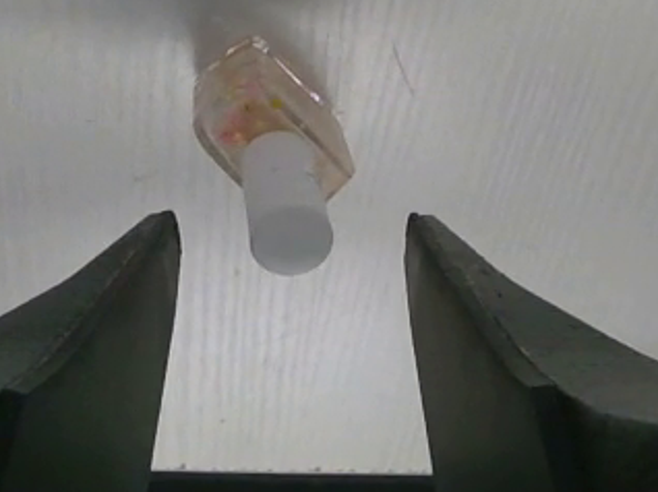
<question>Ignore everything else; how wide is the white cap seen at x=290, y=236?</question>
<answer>Looks like 0.014 m.</answer>
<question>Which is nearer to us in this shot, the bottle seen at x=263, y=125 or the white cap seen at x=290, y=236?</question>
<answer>the white cap</answer>
